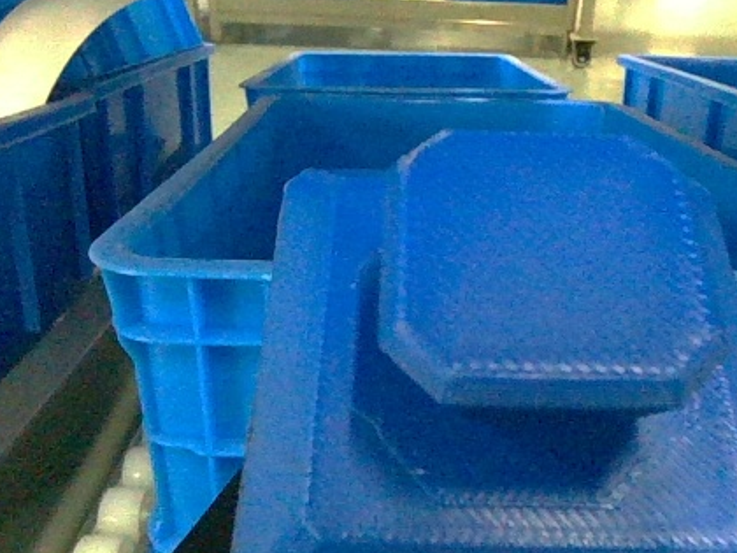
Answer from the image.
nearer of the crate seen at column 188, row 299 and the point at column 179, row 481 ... the crate seen at column 188, row 299
